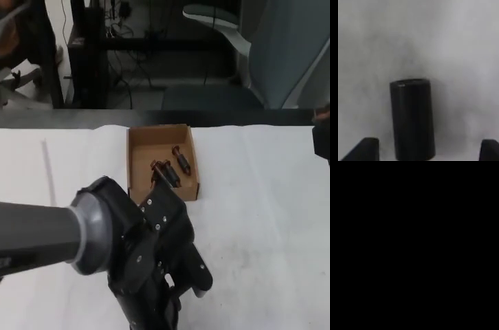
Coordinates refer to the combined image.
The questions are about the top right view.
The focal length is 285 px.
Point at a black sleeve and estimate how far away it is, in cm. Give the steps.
Pixel: (413, 120)
Opposite edges: (392, 122), (432, 119)
Size in pixels = √((432 - 392)² + (122 - 119)²) = 40 px
Physical size ≈ 1.7 cm
Depth = focal length · physical size / size in pixels = 285 · 1.7 / 40 = 12.1 cm
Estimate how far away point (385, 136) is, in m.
0.131
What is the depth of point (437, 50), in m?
0.130
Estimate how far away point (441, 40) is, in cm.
13.0
